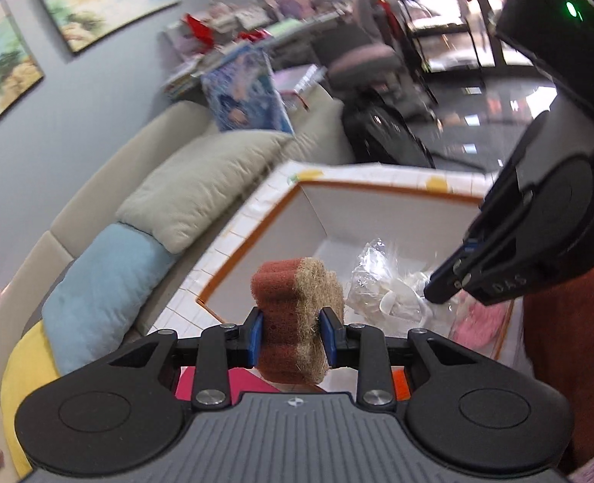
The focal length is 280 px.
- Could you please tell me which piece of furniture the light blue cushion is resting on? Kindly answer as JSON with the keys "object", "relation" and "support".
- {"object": "light blue cushion", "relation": "on", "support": "sofa"}
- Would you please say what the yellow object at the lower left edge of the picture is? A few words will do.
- a yellow cushion
- In this image, is the dark bag near <386, 132> over 70 inches away from the camera?
- No.
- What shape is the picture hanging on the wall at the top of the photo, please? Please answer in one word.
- Rectangular
- What's the camera depth reading for the cluttered desk near <251, 25>?
- Roughly 54.1 inches from the viewpoint.
- camera to the pink-seated chair near <363, 60> distance pls
- 48.5 inches or so.
